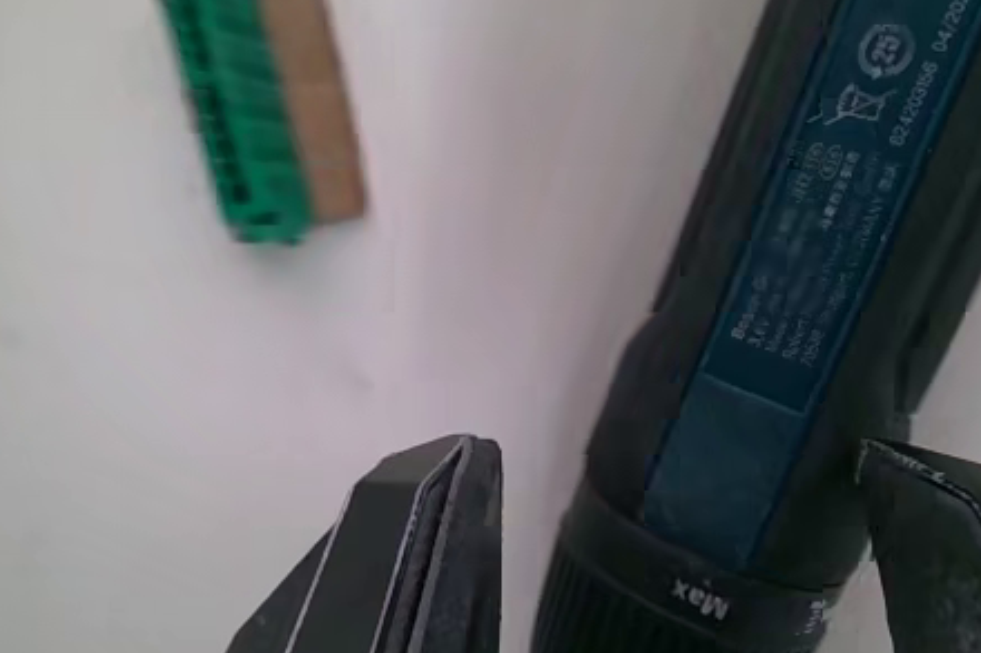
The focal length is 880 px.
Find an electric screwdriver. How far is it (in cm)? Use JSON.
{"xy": [930, 16], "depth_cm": 8.5}
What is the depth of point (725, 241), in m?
0.095
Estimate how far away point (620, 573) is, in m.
0.103
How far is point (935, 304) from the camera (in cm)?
9.4
